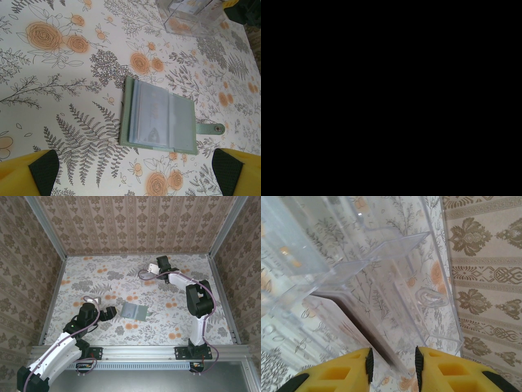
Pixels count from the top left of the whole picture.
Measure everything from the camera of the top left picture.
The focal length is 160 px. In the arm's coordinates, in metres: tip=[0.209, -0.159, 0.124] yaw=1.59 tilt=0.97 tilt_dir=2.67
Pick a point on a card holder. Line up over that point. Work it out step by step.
Card holder: at (159, 118)
Spot straight below the gripper: (79, 157)
Gap right in the picture ≈ 0.116 m
Gap up in the picture ≈ 0.059 m
Picture right, in the arm's axes = (cos(yaw), sin(yaw)) = (cos(1.59), sin(1.59)) = (-0.019, 1.000)
Picture up, in the arm's axes = (-sin(yaw), cos(yaw)) = (-1.000, -0.019)
Move = gap right × picture right + gap up × picture up = 0.116 × (-0.019, 1.000) + 0.059 × (-1.000, -0.019) = (-0.061, 0.115) m
New position = tip + move = (0.209, -0.159) + (-0.061, 0.115) = (0.148, -0.044) m
Distance to move = √((-0.061)² + 0.115²) = 0.130 m
Already lined up (within 0.02 m)? 0.130 ≥ 0.02, so no
